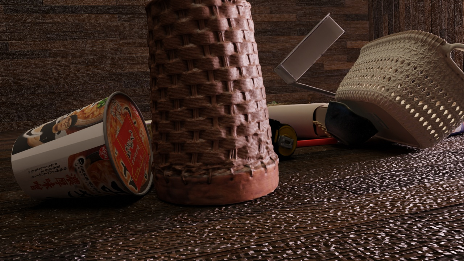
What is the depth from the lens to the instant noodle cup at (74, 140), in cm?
39.5
